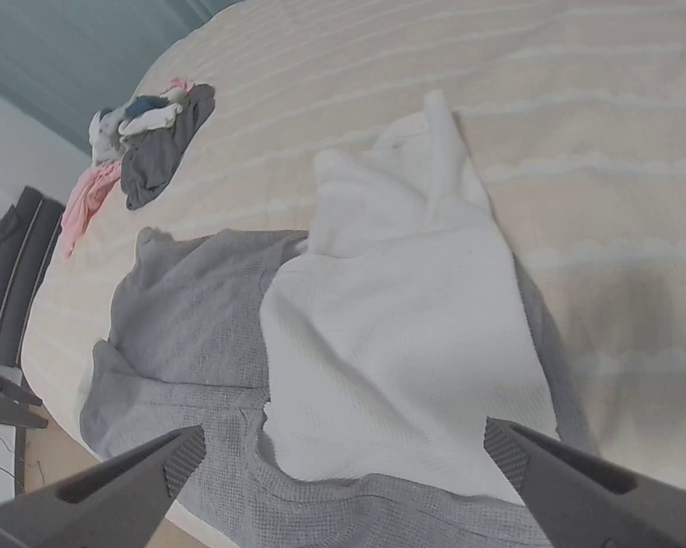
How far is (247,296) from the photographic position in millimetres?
276

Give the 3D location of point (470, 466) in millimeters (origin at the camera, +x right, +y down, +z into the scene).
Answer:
(75, 112, 151)

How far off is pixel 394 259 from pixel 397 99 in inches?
8.58

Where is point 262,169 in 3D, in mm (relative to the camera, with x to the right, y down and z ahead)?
(-102, -132, 365)

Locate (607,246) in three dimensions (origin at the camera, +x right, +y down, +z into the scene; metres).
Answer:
(0.190, -0.021, 0.174)

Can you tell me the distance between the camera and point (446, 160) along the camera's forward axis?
0.725ft

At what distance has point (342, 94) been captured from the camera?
361 mm

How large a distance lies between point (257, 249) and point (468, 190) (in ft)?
0.662

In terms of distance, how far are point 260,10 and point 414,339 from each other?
1.038 meters

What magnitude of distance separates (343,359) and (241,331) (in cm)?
12.4

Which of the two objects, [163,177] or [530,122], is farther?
[163,177]

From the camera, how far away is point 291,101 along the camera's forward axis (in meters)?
0.406

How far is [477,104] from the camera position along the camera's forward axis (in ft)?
0.858

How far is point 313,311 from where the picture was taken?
21.7 centimetres

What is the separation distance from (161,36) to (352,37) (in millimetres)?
1427

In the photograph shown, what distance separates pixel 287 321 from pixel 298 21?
690 millimetres

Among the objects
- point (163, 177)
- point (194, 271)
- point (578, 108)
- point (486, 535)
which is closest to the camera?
point (486, 535)

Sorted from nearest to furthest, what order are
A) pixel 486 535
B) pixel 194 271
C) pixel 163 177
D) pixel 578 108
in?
pixel 486 535, pixel 578 108, pixel 194 271, pixel 163 177

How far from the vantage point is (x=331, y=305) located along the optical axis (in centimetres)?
21.6

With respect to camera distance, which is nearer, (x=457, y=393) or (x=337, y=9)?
(x=457, y=393)

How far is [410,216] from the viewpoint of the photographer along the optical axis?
0.227 meters

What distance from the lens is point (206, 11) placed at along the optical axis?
3.421 feet

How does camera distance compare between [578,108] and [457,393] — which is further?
[578,108]
